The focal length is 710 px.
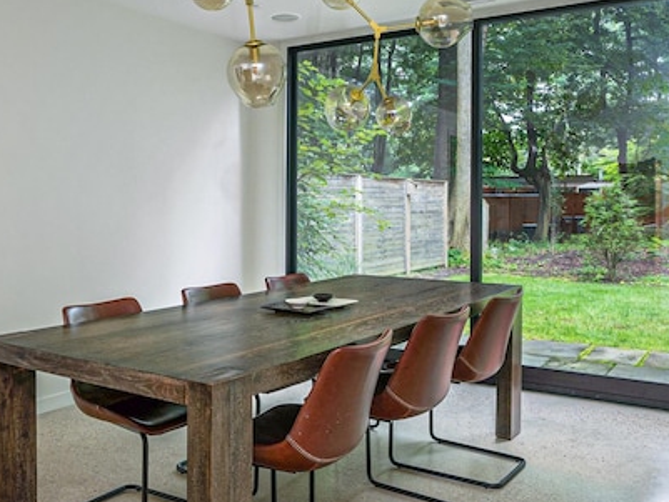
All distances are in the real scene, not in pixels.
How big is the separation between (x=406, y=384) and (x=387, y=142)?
9.97 feet

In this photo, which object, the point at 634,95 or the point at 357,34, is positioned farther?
the point at 357,34

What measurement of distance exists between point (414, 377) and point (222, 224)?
3.13 m

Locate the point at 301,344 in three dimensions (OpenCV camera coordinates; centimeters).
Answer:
(-11, 31, 234)

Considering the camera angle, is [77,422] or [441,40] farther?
[77,422]

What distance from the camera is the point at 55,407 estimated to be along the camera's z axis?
4201mm

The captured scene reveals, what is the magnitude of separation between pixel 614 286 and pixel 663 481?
1580 mm

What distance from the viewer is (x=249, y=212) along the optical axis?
5758 mm

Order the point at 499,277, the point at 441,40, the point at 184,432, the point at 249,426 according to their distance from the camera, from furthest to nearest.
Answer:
the point at 499,277
the point at 184,432
the point at 441,40
the point at 249,426

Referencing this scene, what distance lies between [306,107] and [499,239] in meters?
1.88

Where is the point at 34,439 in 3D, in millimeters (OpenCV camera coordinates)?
(-1011, 636, 2325)

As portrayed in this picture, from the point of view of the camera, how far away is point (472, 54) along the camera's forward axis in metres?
4.93

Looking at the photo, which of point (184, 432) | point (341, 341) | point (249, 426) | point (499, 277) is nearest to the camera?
point (249, 426)

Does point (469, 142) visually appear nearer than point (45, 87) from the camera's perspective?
No

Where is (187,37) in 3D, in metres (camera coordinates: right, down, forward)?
(-1.06, -1.54, 5.03)

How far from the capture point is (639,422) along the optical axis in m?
4.14

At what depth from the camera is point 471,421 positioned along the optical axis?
4087 mm

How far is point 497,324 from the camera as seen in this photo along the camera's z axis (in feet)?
10.6

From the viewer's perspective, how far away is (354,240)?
5599 millimetres

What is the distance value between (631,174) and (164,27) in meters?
3.17

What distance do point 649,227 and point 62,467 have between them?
3577 mm

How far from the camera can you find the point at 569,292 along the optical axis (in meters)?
4.73

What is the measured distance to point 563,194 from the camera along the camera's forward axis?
471 centimetres
